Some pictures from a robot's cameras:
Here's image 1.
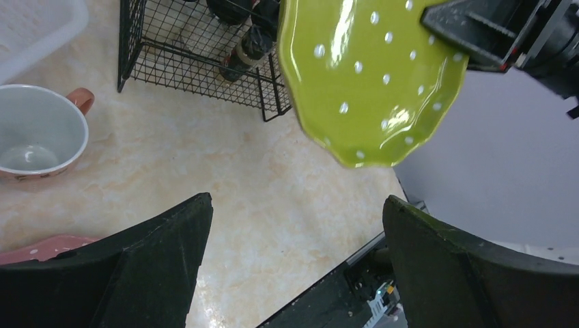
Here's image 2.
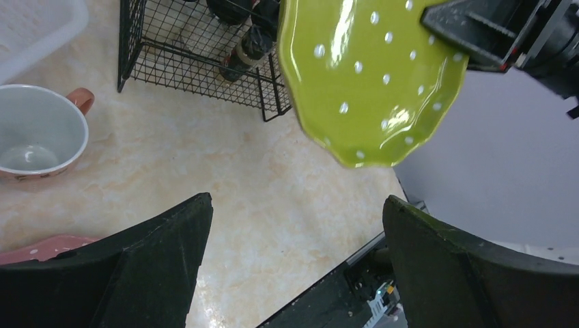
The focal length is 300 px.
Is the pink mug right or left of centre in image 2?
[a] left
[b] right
a
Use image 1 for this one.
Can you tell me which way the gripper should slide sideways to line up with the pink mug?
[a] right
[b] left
b
